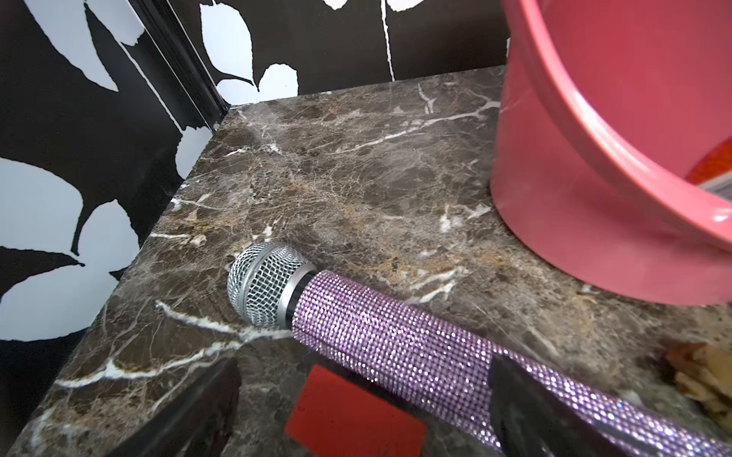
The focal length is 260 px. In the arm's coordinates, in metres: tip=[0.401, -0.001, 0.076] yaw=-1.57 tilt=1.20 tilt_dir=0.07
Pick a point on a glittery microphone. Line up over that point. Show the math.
Glittery microphone: pixel (395, 340)
Where the gripper would land: (370, 386)
Gap right in the image ~ 0.014 m
Gap up in the image ~ 0.015 m
Image right, in the arm's axes = (cos(yaw), sin(yaw)) = (cos(-1.57), sin(-1.57)) = (0.001, -1.000)
Image up, in the arm's axes = (-sin(yaw), cos(yaw)) = (1.000, 0.001)
Move = gap right * image right + gap up * image up = 0.014 * (0.001, -1.000) + 0.015 * (1.000, 0.001) = (0.015, -0.014) m
Target = tip + move = (0.401, -0.001) + (0.015, -0.014) = (0.416, -0.015) m
Distance to move = sqrt(0.015**2 + (-0.014)**2) = 0.021 m
Already lined up (within 0.02 m)? 0.021 >= 0.02, so no
